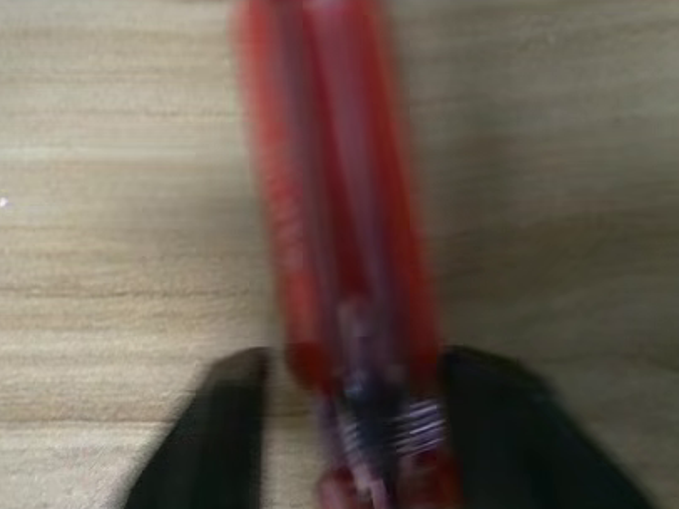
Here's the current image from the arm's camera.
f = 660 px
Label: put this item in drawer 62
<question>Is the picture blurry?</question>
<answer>Yes, it is blurry.</answer>
<question>What's the depth of the surface at column 146, row 257 in this frame? Use a full sentence.</question>
<answer>Looking through the camera, the surface at column 146, row 257 is about 11.8 cm away.</answer>
<question>Say the depth of the point located at column 336, row 226. Use a full sentence.</question>
<answer>The point located at column 336, row 226 has a depth from the camera of 10.3 cm.</answer>
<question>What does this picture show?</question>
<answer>A long, shiny red object lies on a wood-grained surface, with two dark gripper fingers on either side of its lower end.</answer>
<question>Could you estimate how far the surface at column 571, row 81 is from the camera? Use a full sentence.</question>
<answer>The surface at column 571, row 81 lies at roughly 11.7 cm from the camera.</answer>
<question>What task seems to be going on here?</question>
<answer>Gripping a long red object</answer>
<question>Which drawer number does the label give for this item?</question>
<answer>Drawer 62</answer>
